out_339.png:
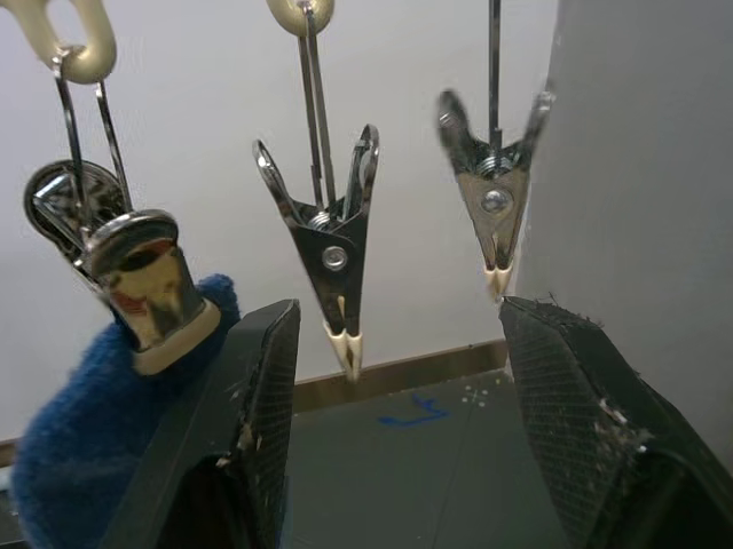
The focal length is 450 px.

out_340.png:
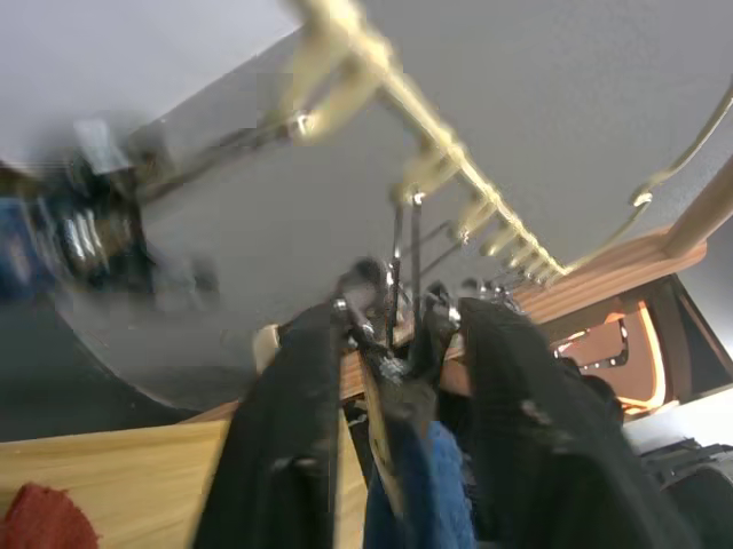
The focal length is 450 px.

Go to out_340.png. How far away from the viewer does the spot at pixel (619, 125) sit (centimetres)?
76.3
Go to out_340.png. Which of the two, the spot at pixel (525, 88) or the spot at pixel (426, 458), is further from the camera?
spot at pixel (525, 88)
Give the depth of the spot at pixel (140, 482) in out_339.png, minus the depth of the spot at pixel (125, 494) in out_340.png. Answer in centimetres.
-20.0
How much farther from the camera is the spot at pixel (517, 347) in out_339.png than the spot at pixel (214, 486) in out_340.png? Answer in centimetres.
3.7
